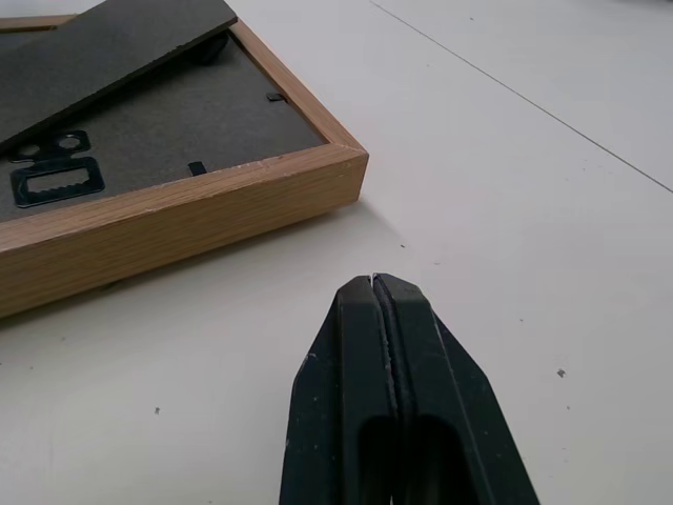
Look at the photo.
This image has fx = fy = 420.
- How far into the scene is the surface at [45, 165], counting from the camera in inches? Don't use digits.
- six inches
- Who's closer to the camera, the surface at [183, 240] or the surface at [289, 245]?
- the surface at [183, 240]
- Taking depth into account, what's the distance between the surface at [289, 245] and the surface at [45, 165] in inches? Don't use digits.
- four inches
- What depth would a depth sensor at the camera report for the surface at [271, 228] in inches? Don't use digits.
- six inches
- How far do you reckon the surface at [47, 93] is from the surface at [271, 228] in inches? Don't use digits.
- four inches
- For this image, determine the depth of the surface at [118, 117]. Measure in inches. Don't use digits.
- seven inches
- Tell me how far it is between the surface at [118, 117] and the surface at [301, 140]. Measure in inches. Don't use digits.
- three inches
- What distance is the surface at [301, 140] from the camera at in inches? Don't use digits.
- seven inches
